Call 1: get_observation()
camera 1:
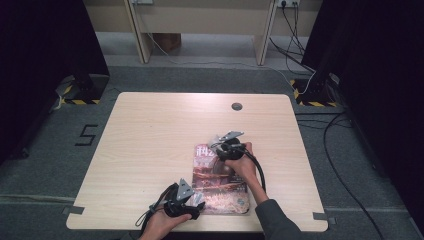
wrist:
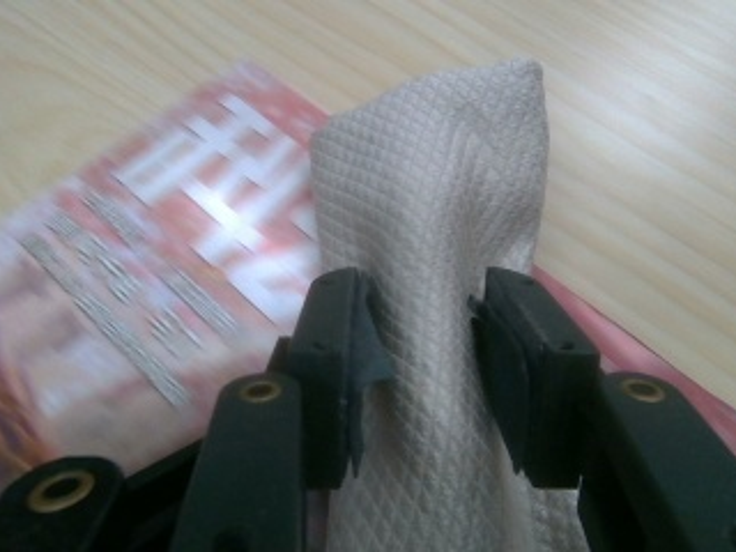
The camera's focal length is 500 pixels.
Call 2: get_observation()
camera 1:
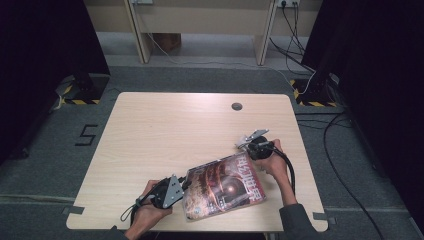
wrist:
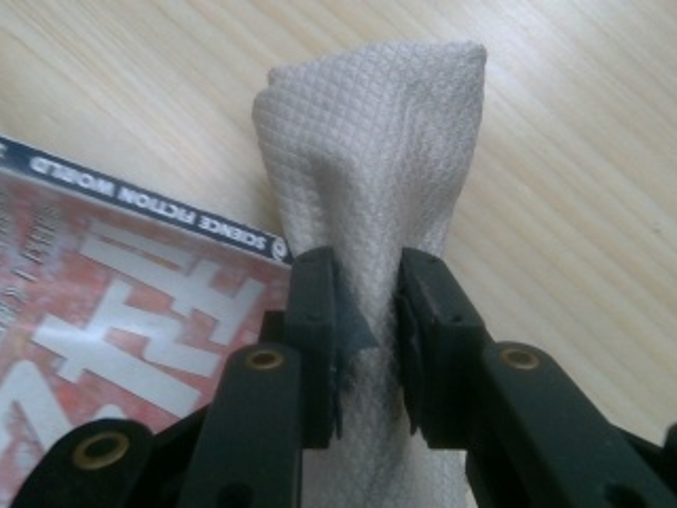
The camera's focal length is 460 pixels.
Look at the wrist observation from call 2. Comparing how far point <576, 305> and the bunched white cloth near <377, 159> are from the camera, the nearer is the bunched white cloth near <377, 159>.
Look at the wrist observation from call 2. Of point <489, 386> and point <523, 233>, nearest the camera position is point <489, 386>.
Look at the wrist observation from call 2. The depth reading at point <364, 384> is 3.5 inches.
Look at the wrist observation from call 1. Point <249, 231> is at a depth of 4.9 inches.
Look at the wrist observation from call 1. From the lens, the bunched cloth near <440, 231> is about 3.7 inches away.
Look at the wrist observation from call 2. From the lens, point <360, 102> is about 3.7 inches away.
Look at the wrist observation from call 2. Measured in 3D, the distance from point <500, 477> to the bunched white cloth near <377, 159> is 2.4 inches.
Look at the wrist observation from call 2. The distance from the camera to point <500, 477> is 2.6 inches.
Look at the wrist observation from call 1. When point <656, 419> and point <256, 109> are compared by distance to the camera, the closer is point <656, 419>.
